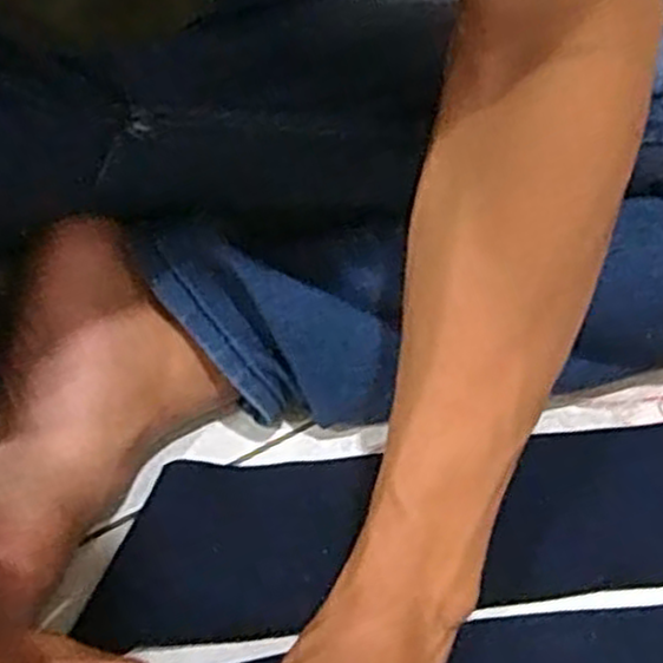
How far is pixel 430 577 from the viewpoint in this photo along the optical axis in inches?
13.34

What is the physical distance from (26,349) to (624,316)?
11.08 inches

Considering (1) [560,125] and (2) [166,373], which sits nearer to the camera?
(1) [560,125]

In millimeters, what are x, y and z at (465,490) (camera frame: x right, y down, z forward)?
(52, 62, 338)

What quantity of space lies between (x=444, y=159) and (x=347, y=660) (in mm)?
192

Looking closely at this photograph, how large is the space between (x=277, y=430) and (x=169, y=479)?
0.065 meters

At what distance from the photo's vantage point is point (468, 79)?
32.5 cm

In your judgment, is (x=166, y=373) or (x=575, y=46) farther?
(x=166, y=373)

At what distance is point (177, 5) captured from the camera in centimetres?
34.2

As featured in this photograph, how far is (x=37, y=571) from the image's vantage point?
360 millimetres

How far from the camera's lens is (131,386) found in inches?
15.94

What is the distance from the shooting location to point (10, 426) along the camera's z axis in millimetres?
395

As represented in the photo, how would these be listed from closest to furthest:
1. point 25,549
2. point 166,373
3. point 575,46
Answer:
point 575,46, point 25,549, point 166,373

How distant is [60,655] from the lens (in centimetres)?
28.4

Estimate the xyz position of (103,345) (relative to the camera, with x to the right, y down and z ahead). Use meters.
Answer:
(-0.102, 0.007, 0.401)

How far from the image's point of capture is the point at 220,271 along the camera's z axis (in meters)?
0.410

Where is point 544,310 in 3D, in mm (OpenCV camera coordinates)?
(79, -7, 328)

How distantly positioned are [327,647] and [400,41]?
10.81 inches

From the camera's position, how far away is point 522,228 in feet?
1.048

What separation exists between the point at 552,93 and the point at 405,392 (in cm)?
11.7

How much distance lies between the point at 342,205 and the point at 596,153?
0.469 ft

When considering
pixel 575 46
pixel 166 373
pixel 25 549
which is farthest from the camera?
pixel 166 373

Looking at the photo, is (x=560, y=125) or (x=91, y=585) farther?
(x=91, y=585)
